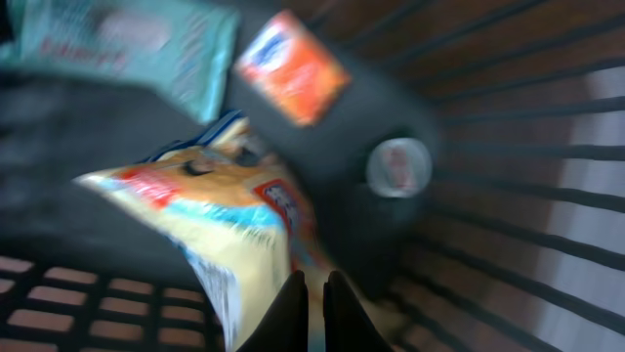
Operator: Find how much deeper point (334, 30) is than point (544, 15) in this image.
Robot: Point (334, 30) sits 83 mm further back.
Operator: Compute the depth of point (52, 171) in camera coordinates.
Robot: It's roughly 216 mm from the lens.
Operator: Point (596, 202) — depth?
Robot: It's roughly 210 mm from the lens.
